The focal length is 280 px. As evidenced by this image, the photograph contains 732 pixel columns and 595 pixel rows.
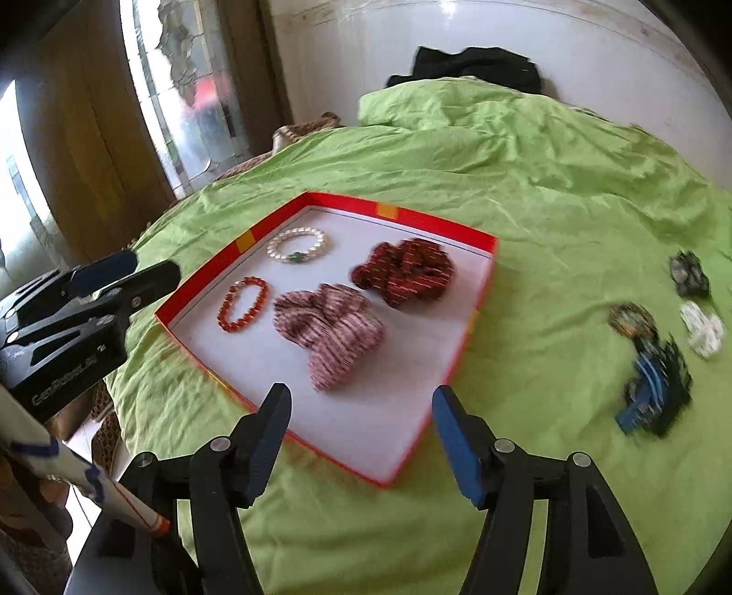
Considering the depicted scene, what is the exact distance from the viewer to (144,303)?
11.2 cm

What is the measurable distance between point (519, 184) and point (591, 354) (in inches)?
14.18

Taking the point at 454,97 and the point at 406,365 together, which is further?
the point at 454,97

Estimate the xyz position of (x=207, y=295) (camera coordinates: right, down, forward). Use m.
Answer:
(-0.171, -0.023, 0.282)

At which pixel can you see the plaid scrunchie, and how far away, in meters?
[332,327], 0.206 meters

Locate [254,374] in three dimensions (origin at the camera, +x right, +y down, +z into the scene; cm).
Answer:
(-8.7, 4.8, 21.6)

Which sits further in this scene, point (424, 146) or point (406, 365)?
point (424, 146)

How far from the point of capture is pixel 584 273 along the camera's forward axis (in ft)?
0.851

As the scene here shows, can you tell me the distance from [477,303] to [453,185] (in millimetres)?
291

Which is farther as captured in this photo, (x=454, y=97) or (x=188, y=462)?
(x=454, y=97)

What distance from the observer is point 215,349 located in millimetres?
234

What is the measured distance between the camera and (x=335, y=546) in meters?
0.128

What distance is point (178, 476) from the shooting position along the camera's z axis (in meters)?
0.060

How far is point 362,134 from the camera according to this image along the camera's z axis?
1.719ft

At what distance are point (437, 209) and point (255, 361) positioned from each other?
30.7 centimetres

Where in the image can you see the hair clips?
(654, 384)

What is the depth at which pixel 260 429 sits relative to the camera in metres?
0.082

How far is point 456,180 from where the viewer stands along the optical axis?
0.423 m

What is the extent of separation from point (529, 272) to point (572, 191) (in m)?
0.289
